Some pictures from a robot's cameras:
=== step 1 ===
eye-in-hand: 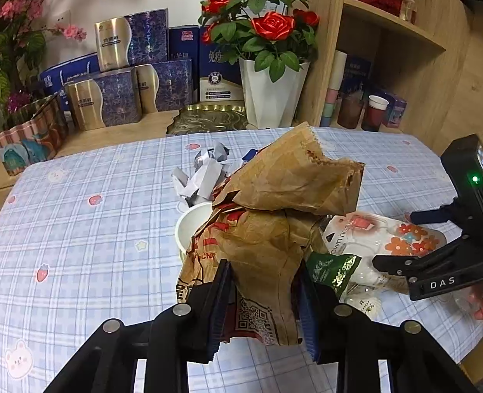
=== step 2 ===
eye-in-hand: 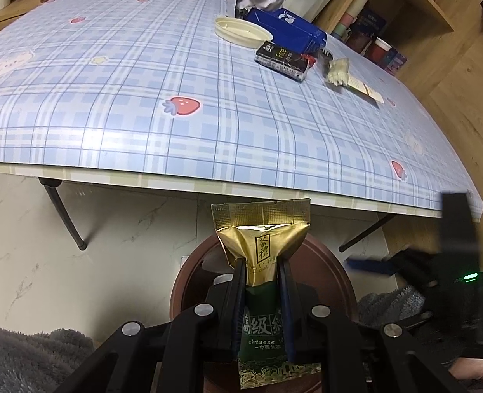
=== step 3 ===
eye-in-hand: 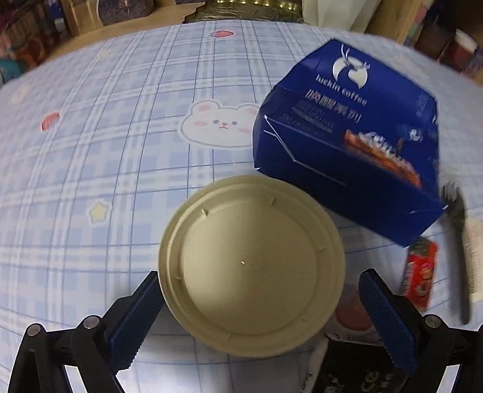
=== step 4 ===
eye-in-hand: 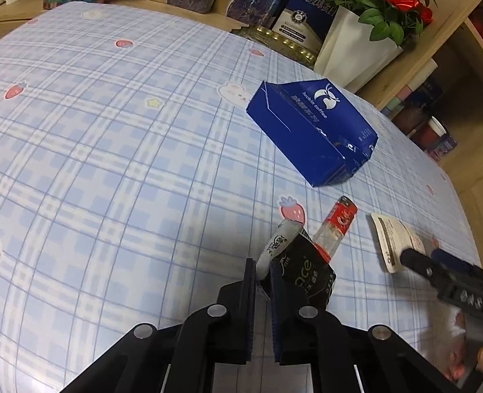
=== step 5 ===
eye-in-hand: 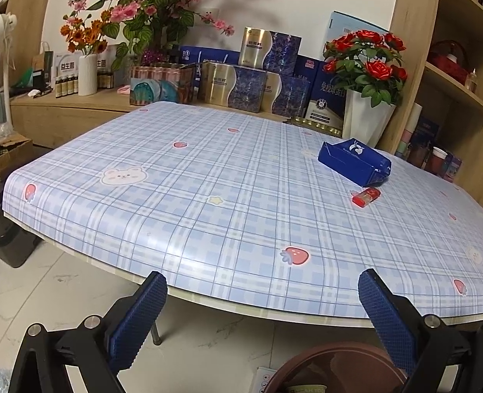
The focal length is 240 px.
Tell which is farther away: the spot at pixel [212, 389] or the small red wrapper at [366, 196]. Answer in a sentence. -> Seen from the camera, of the spot at pixel [212, 389] and the small red wrapper at [366, 196] the further one is the spot at pixel [212, 389].
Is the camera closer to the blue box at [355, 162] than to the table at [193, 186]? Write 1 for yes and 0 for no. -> 0
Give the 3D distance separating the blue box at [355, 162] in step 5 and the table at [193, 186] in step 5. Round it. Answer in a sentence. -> The 3D distance between the blue box at [355, 162] in step 5 and the table at [193, 186] in step 5 comes to 0.30 meters.
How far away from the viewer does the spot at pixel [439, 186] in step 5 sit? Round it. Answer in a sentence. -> The distance between the lens and the spot at pixel [439, 186] in step 5 is 0.55 meters.
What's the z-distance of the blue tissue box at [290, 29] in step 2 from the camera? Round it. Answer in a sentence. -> In camera coordinates, the blue tissue box at [290, 29] in step 2 has a depth of 0.31 meters.
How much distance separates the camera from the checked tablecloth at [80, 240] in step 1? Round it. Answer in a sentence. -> From where the picture was taken, the checked tablecloth at [80, 240] in step 1 is about 0.30 meters away.
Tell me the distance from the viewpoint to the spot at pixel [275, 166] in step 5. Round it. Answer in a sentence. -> In camera coordinates, the spot at pixel [275, 166] in step 5 has a depth of 0.40 meters.
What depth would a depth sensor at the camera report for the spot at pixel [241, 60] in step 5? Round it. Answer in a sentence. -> The spot at pixel [241, 60] in step 5 sits 0.80 meters from the camera.
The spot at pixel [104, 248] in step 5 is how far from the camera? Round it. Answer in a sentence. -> The distance between the camera and the spot at pixel [104, 248] in step 5 comes out to 0.22 meters.
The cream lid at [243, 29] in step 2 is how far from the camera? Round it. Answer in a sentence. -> The cream lid at [243, 29] in step 2 lies at roughly 0.32 meters from the camera.
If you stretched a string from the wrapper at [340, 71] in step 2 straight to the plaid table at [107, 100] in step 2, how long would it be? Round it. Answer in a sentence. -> In the real scene, the wrapper at [340, 71] in step 2 and the plaid table at [107, 100] in step 2 are separated by 0.29 meters, point to point.
